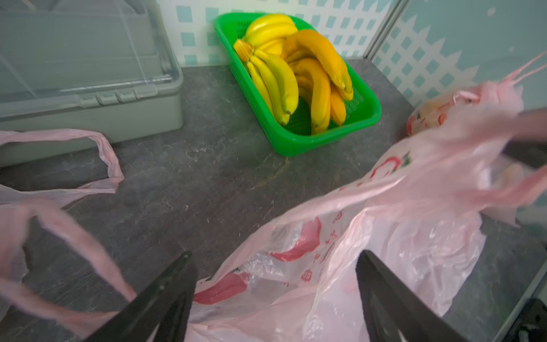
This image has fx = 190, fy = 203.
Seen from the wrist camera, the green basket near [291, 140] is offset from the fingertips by 24 millimetres to the right.
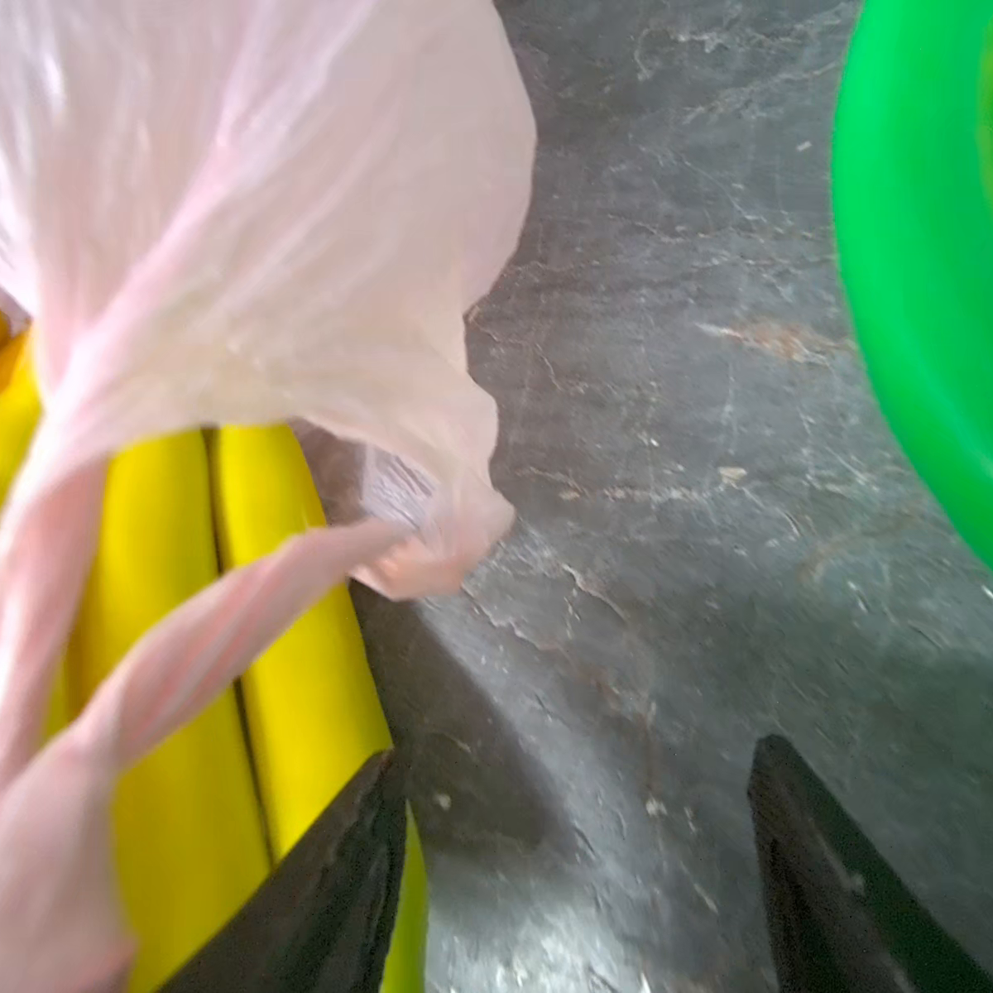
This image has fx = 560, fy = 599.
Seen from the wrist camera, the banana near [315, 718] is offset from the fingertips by 62 millimetres to the left.
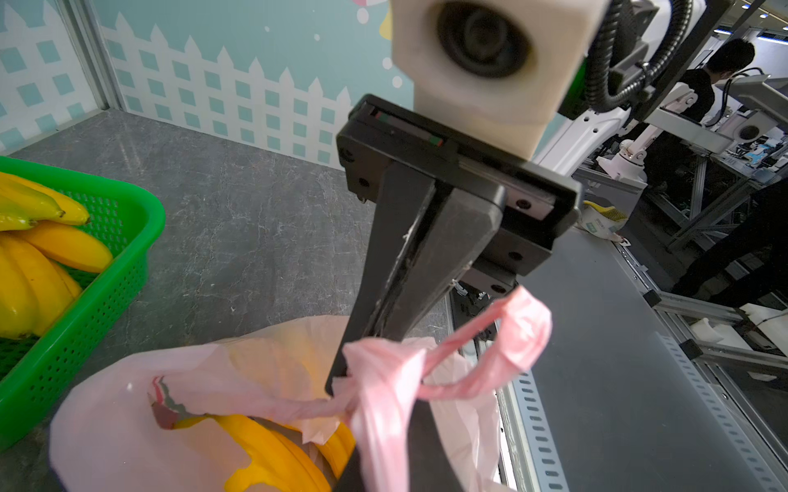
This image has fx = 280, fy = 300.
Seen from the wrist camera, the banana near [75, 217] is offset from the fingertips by 337 millimetres to the left.
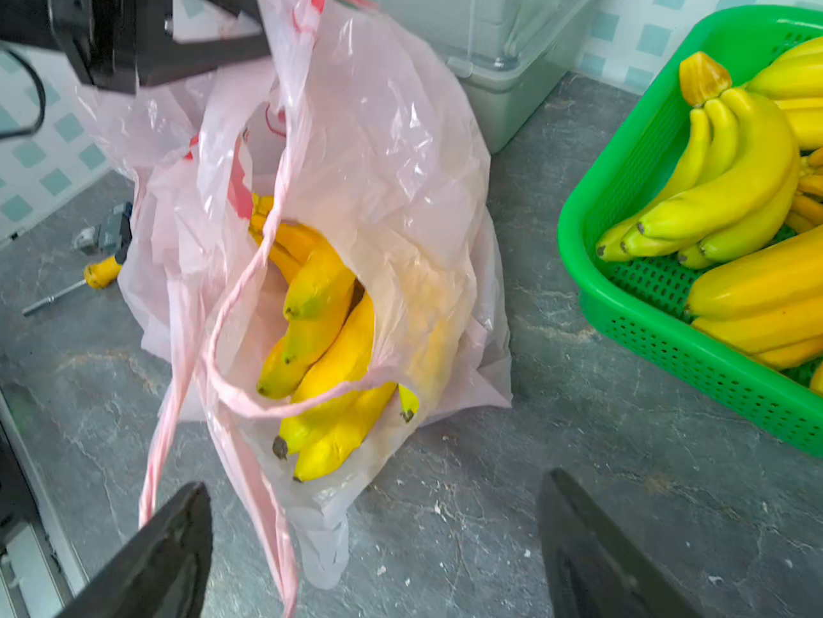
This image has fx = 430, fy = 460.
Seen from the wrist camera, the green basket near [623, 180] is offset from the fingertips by 214 millimetres to the right.
